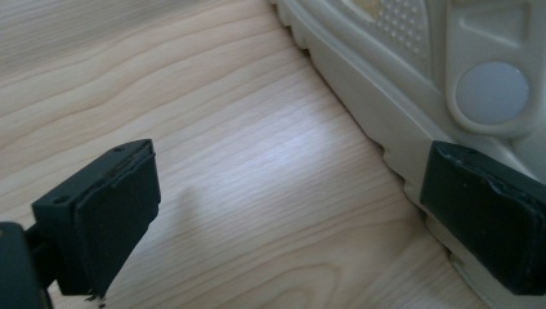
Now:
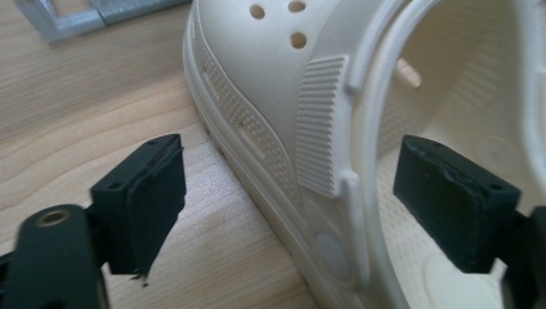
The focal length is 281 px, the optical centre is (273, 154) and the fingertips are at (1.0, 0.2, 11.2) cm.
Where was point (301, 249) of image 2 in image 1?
[423, 130]
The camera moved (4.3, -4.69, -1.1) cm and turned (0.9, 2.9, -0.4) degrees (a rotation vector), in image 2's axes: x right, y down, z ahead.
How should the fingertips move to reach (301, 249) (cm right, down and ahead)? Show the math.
Same point in image 1: (423, 130)
Lens distortion: small
Without the rotation = (423, 130) rotated by (-0.9, -2.9, 0.4) degrees = (405, 136)
Parallax in y = 136 - 249 = -113 px
Pixels from centre = 136 - 154 = -18 px
Depth = (focal length * move down - pixels from centre * move ahead) / parallax = (281 * (-4.69) - (-18) * (-1.1)) / (-113) = (-1317.89 - 19.8) / (-113) = -1337.69 / (-113) = 11.8 cm
Right of the camera = (x - centre x) * depth / focal length = (301 - 273) * 11.8 / 281 = 1.2 cm
Down from the camera = (y - centre y) * depth / focal length = (249 - 154) * 11.8 / 281 = 4.0 cm
From the fingertips = (right, down, depth) - fingertips = (1.2, 4.0, 11.8) - (1.0, 0.2, 11.2) = (0.2, 3.8, 0.6) cm
Between the fingers? no
